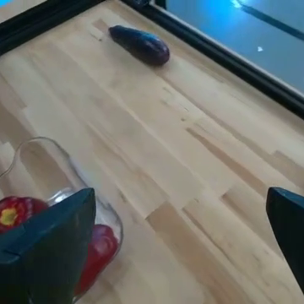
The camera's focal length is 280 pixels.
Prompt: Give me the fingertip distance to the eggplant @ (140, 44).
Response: It measures 44.6 centimeters.

